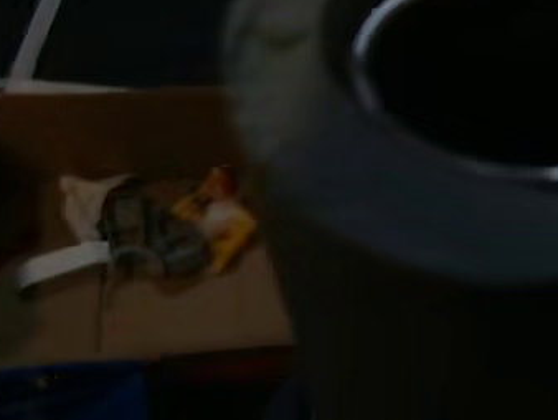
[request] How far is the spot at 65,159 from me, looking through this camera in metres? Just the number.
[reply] 0.827
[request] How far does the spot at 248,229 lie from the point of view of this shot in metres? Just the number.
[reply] 0.822
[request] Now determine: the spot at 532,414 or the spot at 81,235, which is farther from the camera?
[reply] spot at 81,235
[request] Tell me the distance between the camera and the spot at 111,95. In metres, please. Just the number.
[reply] 0.739
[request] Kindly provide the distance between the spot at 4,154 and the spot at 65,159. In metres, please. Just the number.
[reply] 0.065
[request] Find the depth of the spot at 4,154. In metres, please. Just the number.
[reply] 0.815
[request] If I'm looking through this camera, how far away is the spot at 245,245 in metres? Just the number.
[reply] 0.829
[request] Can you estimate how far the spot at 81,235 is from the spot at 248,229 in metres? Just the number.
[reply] 0.196
